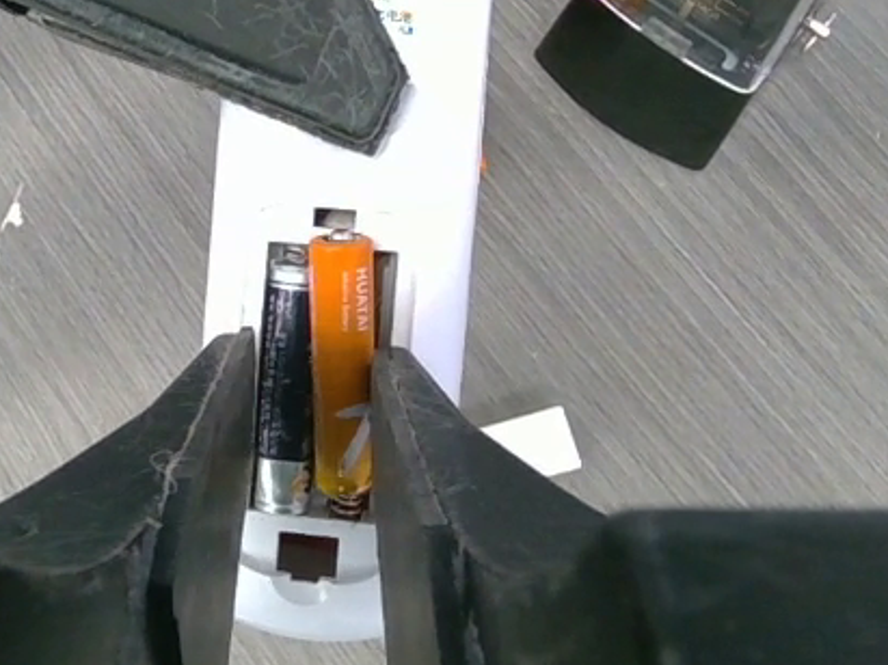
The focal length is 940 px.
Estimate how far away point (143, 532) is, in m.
0.07
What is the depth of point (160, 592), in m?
0.08
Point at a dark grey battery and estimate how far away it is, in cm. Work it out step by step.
Position in the image: (286, 383)
Endpoints: (281, 513), (289, 245)
Span in the image = √((289 − 281)² + (513 − 245)²) = 268 px
Actual span ≈ 4.4 cm
Distance = focal length × actual span / span in the image = 940 × 4.4 / 268 = 15.4 cm
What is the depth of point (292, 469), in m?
0.15
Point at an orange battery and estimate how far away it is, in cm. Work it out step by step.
Position in the image: (344, 294)
Endpoints: (342, 231), (348, 516)
Span in the image = √((348 − 342)² + (516 − 231)²) = 285 px
Actual span ≈ 4.7 cm
Distance = focal length × actual span / span in the image = 940 × 4.7 / 285 = 15.5 cm
